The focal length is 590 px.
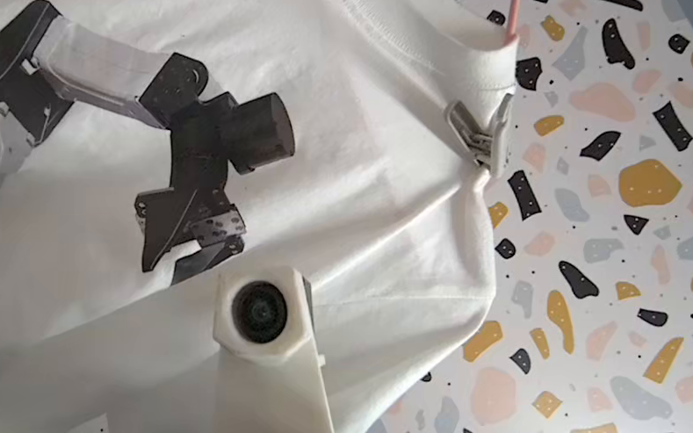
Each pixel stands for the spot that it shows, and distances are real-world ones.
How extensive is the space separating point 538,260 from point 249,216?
1.713ft

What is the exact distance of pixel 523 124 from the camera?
2.583 ft

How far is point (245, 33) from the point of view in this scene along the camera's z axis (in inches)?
12.39

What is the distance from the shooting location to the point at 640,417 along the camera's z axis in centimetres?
77.3

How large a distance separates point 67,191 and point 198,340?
11.0 centimetres

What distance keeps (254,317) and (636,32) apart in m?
0.740

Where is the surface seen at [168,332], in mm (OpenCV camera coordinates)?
(-103, 62, 327)

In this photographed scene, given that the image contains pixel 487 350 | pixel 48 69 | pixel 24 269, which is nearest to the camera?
pixel 48 69

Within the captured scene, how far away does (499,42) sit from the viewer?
345 mm

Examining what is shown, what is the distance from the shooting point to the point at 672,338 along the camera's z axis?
786mm

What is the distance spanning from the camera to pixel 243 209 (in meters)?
0.328

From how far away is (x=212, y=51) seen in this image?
1.022 feet

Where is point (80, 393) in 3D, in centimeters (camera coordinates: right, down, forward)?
(-15.8, 9.9, 32.9)

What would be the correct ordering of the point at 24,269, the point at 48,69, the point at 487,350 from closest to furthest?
1. the point at 48,69
2. the point at 24,269
3. the point at 487,350

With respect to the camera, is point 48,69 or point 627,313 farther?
point 627,313

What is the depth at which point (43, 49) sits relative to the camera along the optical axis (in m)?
0.285

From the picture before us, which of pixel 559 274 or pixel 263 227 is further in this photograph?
pixel 559 274

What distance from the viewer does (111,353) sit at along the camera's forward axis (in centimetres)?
32.6

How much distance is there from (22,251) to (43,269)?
0.68 inches

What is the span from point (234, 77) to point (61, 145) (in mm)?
104

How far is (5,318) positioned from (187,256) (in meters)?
0.111

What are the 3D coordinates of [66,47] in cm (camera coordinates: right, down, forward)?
(-15.1, -8.5, 28.8)

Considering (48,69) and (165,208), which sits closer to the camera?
(48,69)
